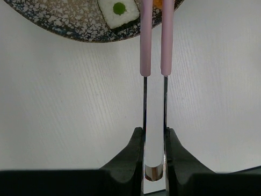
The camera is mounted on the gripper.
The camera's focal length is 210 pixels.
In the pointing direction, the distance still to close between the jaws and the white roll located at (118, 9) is 6.2 inches.
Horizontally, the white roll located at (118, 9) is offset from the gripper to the left.
